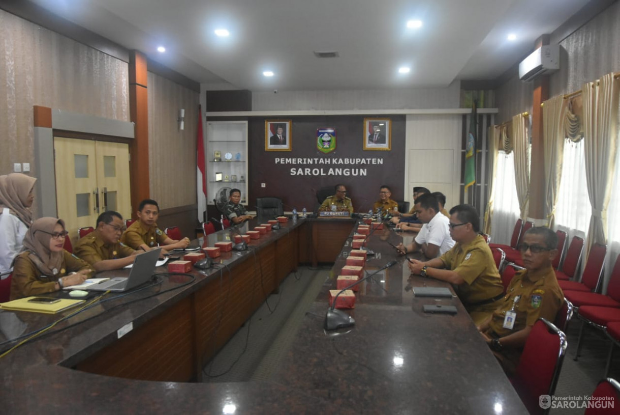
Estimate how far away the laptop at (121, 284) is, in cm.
212.7
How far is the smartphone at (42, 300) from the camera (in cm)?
184.4
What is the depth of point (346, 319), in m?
1.65
